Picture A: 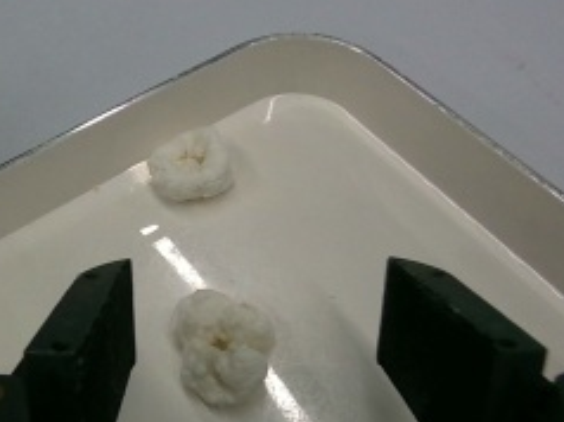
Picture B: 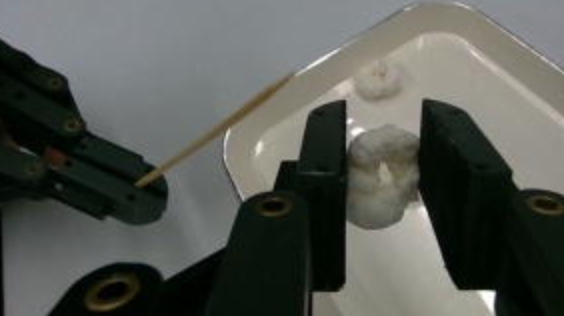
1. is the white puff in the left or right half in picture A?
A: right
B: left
B
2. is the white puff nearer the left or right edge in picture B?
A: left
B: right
B
